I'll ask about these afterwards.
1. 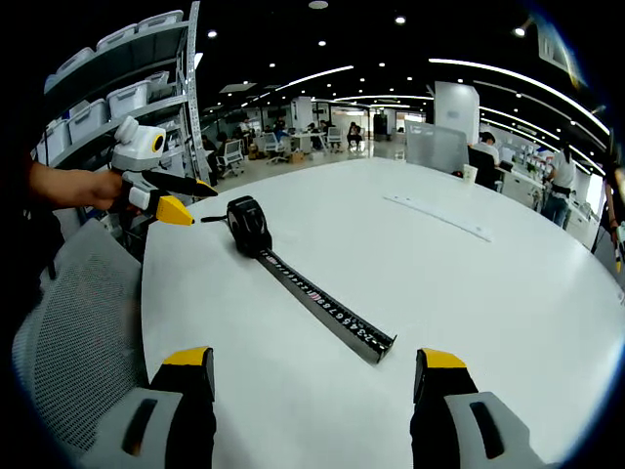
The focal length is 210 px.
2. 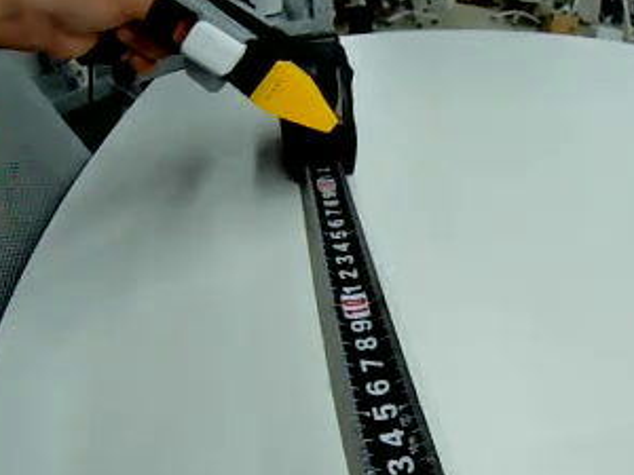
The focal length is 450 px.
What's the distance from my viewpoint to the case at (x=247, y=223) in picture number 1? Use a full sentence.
The case at (x=247, y=223) in picture number 1 is at a depth of 296 mm.
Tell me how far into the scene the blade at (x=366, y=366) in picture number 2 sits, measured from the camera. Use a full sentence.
From the lens, the blade at (x=366, y=366) in picture number 2 is about 152 mm away.
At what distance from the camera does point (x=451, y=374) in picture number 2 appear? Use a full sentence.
The camera's distance to point (x=451, y=374) in picture number 2 comes out to 156 mm.
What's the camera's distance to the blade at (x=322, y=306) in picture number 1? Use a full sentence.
The estimated depth of the blade at (x=322, y=306) in picture number 1 from the camera is 215 mm.
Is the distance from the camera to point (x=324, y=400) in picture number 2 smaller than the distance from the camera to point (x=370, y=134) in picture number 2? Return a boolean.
True
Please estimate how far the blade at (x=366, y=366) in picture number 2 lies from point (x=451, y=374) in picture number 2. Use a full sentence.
Taking depth into account, the blade at (x=366, y=366) in picture number 2 and point (x=451, y=374) in picture number 2 are 33 mm apart.
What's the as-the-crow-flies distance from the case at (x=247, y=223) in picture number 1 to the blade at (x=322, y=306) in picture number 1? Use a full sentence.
The distance from the case at (x=247, y=223) in picture number 1 to the blade at (x=322, y=306) in picture number 1 is 169 mm.
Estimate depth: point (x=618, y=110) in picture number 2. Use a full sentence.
From where the picture was taken, point (x=618, y=110) in picture number 2 is about 335 mm away.
